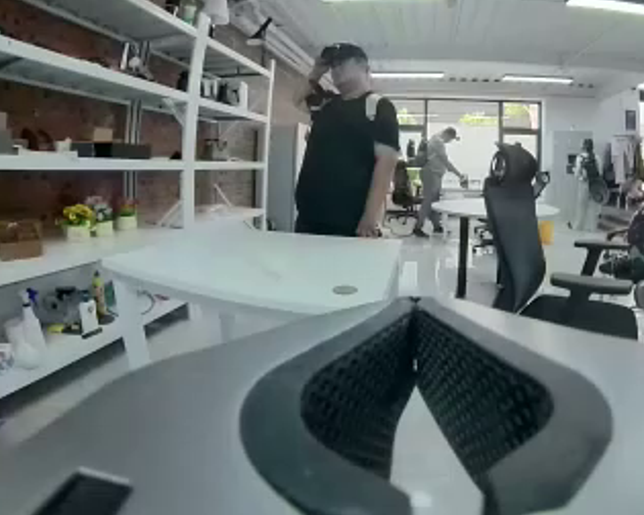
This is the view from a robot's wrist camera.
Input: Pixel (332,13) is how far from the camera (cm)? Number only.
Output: 287.3
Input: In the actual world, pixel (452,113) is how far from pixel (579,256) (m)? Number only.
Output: 3.316
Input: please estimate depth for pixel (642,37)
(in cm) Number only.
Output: 178.6
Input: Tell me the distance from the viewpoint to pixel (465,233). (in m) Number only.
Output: 2.219
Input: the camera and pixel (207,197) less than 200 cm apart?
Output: no
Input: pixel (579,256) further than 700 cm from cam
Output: no
